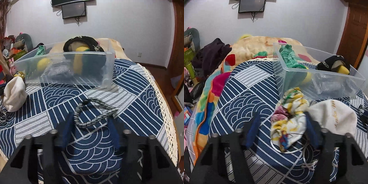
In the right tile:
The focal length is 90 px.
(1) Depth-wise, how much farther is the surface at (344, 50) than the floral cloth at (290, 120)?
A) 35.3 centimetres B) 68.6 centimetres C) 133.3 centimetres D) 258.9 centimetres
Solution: C)
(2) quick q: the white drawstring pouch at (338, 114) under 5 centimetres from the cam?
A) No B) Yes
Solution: A)
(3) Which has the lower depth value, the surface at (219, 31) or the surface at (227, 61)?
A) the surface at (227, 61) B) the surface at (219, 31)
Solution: A)
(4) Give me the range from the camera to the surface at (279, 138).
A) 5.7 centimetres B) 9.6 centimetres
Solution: B)
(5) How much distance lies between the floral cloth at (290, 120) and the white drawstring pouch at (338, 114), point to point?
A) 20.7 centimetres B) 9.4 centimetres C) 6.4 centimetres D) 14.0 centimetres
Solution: C)
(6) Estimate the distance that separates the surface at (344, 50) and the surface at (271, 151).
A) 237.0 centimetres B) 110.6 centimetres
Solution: A)
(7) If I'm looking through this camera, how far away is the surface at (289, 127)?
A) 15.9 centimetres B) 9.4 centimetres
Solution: B)
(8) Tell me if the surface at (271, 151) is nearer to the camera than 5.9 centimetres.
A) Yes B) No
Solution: B)
